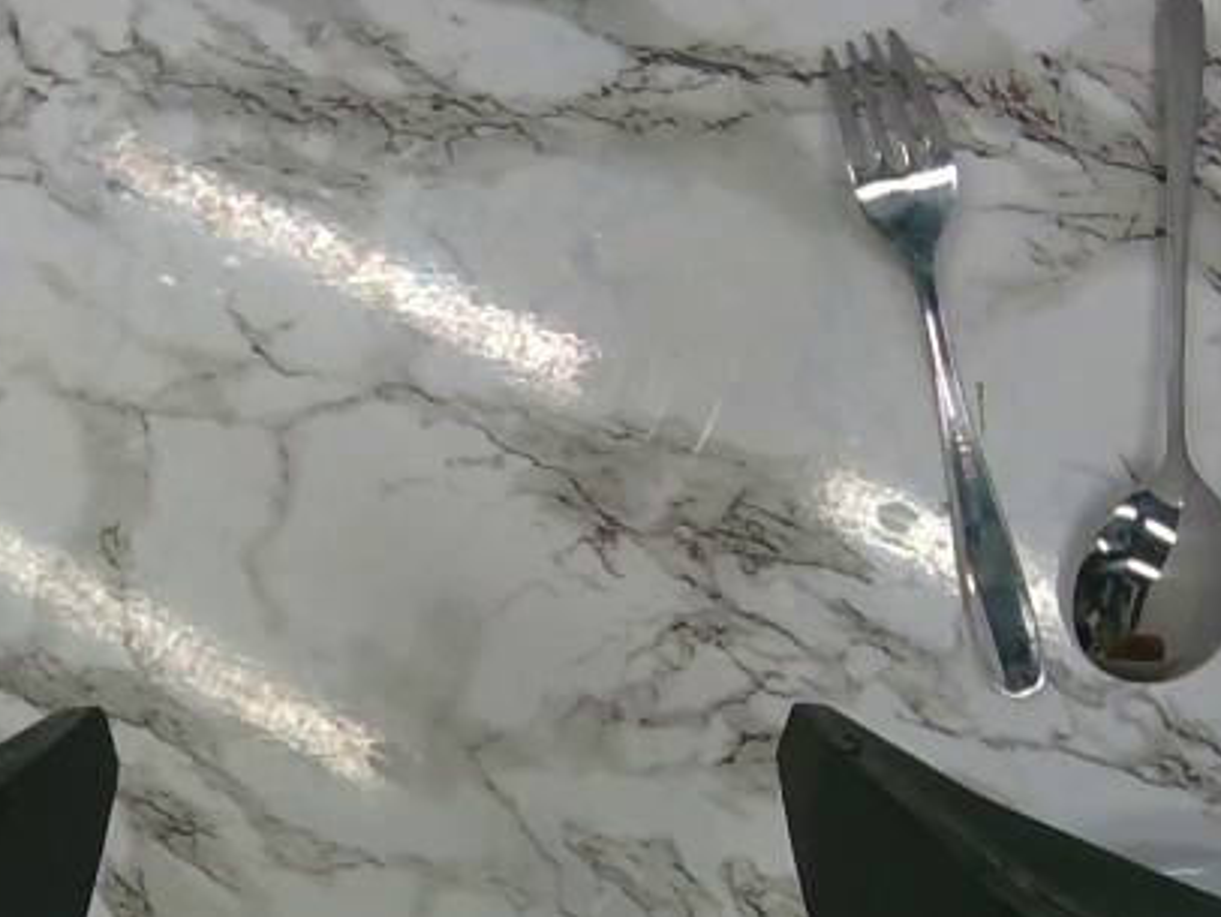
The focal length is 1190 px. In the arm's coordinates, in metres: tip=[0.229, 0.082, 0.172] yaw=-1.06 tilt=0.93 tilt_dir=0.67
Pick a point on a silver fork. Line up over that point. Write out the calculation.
Silver fork: at (891, 130)
Going straight down, the gripper lands at: (590, 682)
Offset right in the image ≈ 0.077 m
Offset up in the image ≈ 0.135 m
Image right, in the arm's axes = (cos(yaw), sin(yaw)) = (cos(-1.06), sin(-1.06)) = (0.489, -0.872)
Image up, in the arm's axes = (-sin(yaw), cos(yaw)) = (0.872, 0.489)
Move = offset right * image right + offset up * image up = 0.077 * (0.489, -0.872) + 0.135 * (0.872, 0.489) = (0.155, -0.001) m
Goal = tip + move = (0.229, 0.082) + (0.155, -0.001) = (0.384, 0.081) m
Length of the move = sqrt(0.155^2 + (-0.001)^2) = 0.155 m
Lined up to begin with (within 0.02 m)? 0.155 >= 0.02, so no
